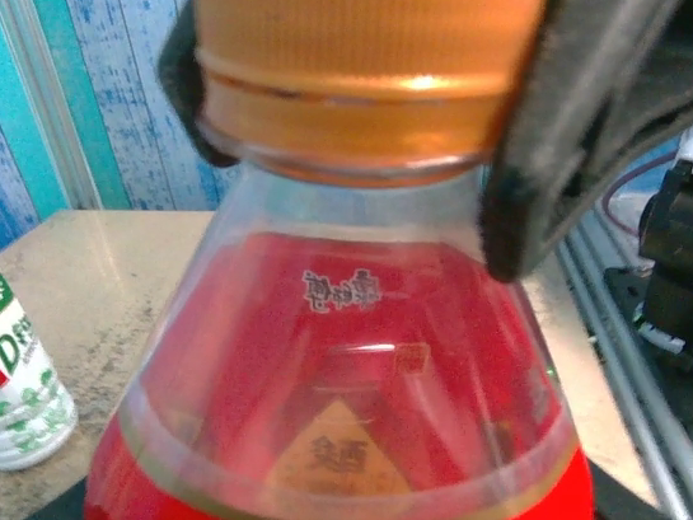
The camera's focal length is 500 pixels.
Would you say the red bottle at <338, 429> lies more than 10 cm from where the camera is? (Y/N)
N
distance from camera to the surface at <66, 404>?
36.9 cm
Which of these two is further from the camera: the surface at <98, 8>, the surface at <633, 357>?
the surface at <98, 8>
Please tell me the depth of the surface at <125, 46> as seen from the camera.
68.3 cm
